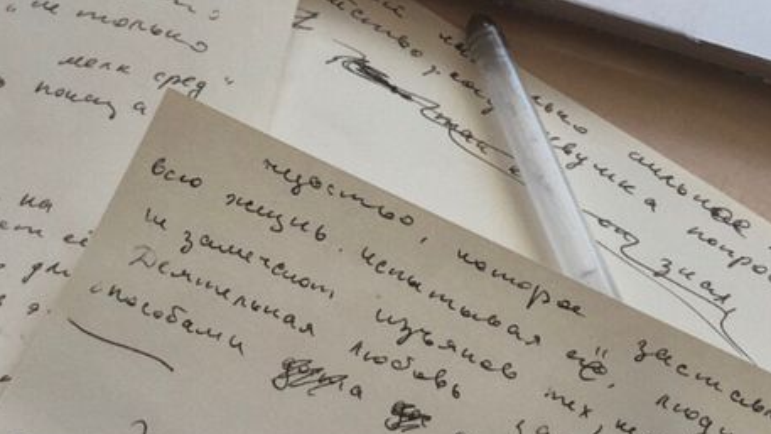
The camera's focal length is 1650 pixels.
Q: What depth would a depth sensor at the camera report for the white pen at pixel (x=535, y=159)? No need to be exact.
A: ~379 millimetres
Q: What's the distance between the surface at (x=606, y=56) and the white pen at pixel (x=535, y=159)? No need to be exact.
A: ~36 millimetres
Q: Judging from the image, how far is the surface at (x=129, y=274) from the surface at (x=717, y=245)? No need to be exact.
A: ~135 millimetres
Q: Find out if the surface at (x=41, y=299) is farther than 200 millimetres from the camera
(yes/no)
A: yes
